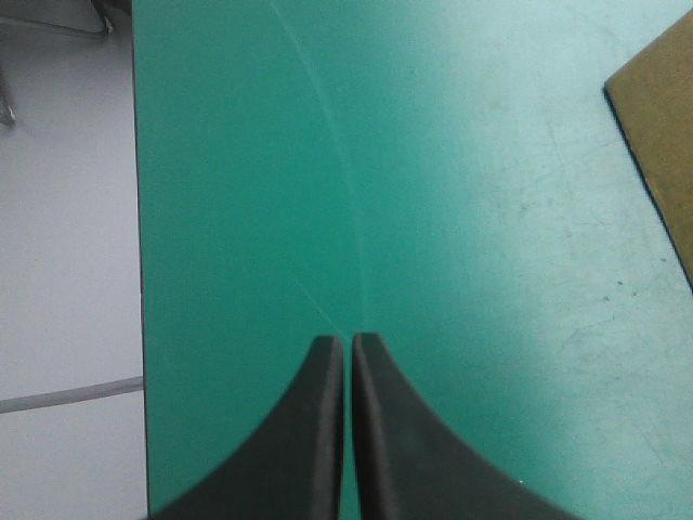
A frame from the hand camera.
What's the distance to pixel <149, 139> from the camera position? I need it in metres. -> 0.502 m
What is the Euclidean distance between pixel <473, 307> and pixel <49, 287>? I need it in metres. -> 1.490 m
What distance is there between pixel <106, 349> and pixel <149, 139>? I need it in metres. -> 1.110 m
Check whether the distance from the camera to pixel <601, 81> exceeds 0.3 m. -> yes
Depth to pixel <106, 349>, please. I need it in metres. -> 1.437 m
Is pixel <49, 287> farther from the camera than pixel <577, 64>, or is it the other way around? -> pixel <49, 287>
